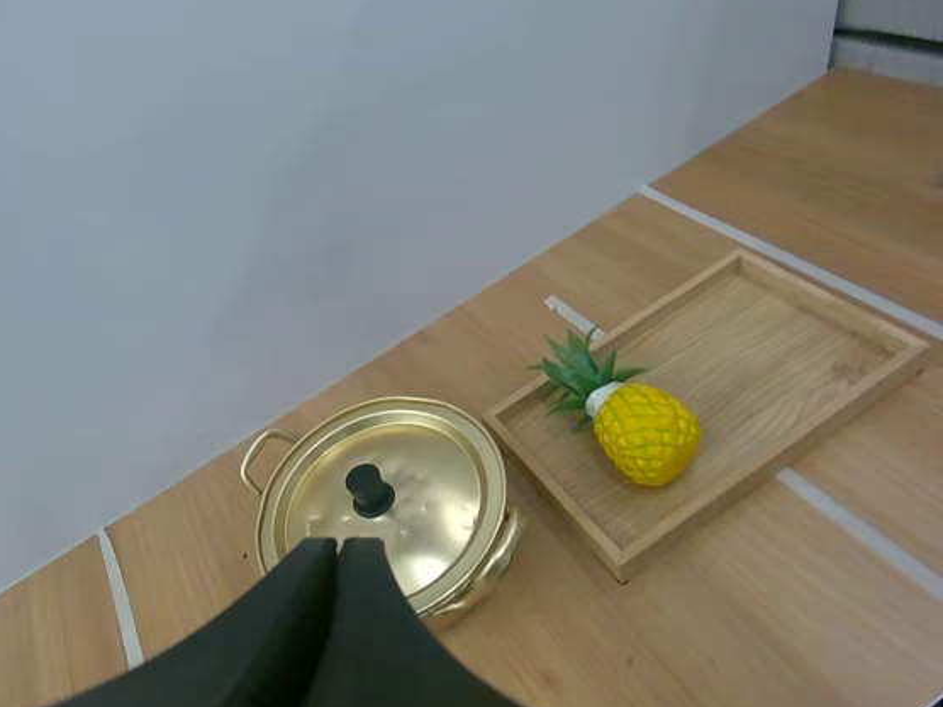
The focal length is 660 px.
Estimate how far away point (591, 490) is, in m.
0.461
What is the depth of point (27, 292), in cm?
44.0
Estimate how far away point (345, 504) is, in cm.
43.4
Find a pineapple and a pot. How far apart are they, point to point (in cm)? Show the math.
Pineapple: pixel (641, 429), depth: about 41.4 cm
Pot: pixel (385, 494), depth: about 42.0 cm
Gap in the image plane: about 16.6 cm
Depth gap = 42.0 - 41.4 = 0.6 cm
Distance = sqrt(gap in the image plane^2 + depth gap^2) = sqrt(16.6^2 + 0.6^2) = 16.6 cm
